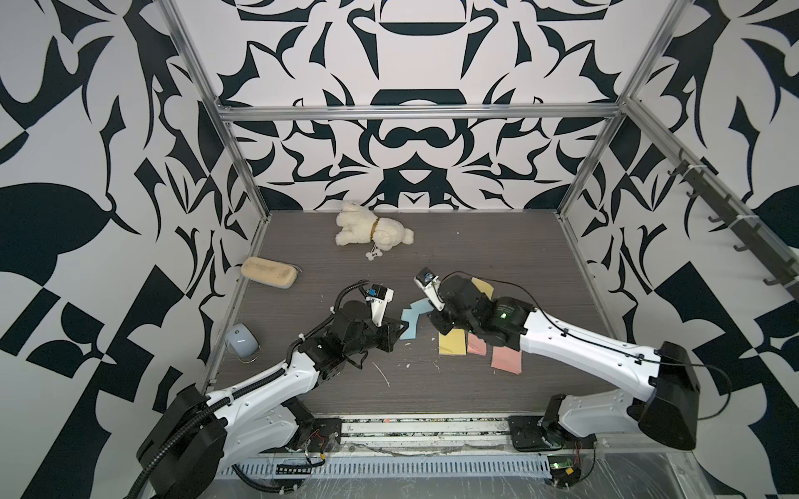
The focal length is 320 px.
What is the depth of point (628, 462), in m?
0.719
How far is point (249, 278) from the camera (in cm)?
103.5
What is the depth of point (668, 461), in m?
0.724
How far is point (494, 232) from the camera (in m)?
1.193
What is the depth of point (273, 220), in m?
1.200
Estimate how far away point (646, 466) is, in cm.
71.7
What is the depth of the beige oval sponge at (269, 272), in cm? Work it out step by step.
Opposite edges: (241, 264), (297, 280)
True size: about 18.9 cm
Size in pixels = sqrt((297 - 241)^2 + (280 - 264)^2) = 58 px
Distance = focal length * true size / size in pixels = 320 * 18.9 / 58 = 104.3 cm
